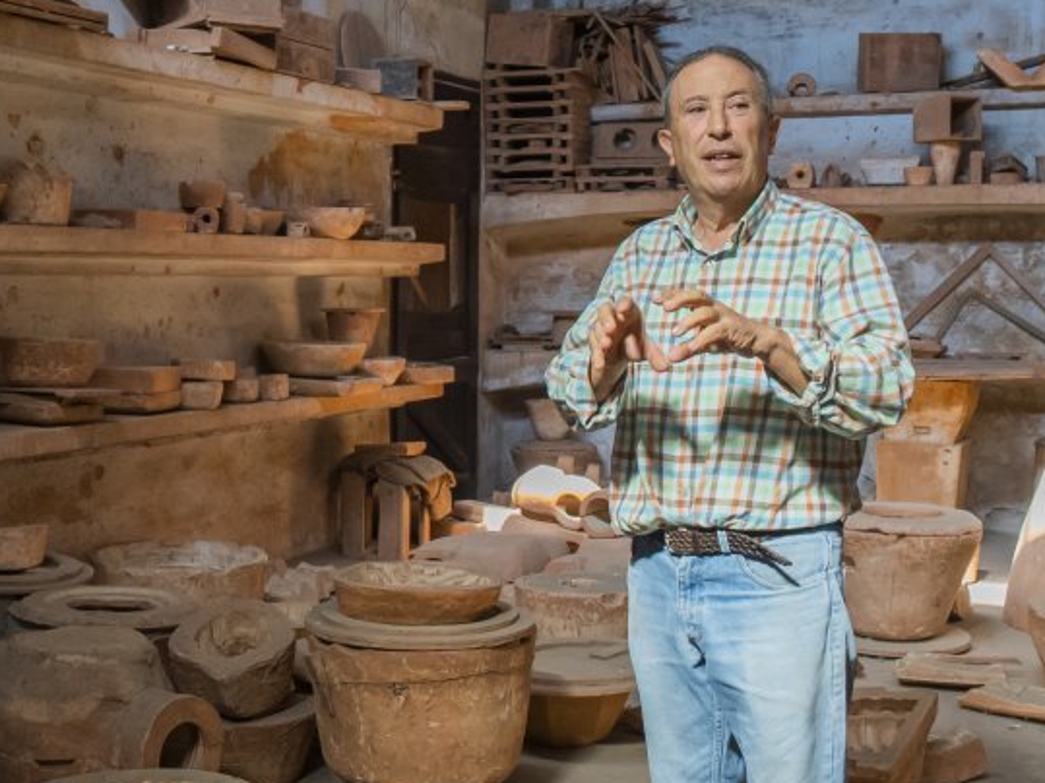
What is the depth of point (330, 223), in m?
7.535
